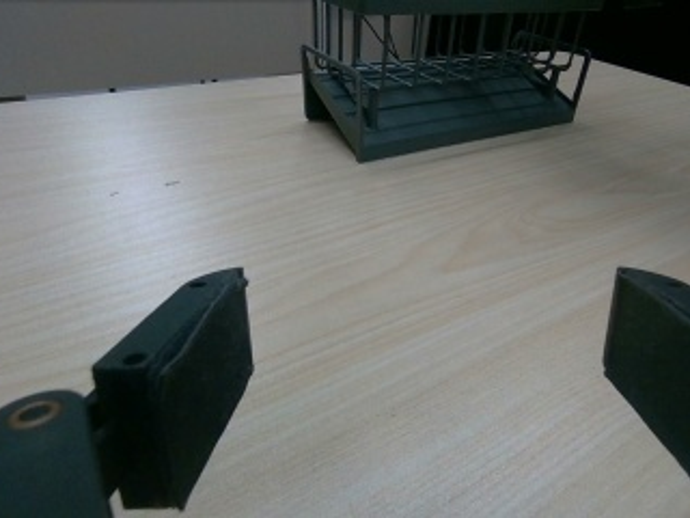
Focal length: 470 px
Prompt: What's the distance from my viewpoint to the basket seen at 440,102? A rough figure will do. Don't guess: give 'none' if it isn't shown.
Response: The camera is 404mm from the basket seen at 440,102.

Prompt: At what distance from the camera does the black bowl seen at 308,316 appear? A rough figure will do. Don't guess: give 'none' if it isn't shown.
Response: none

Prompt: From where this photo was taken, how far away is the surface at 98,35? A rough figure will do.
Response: Estimated at 1605mm.

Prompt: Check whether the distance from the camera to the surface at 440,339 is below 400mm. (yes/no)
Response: yes

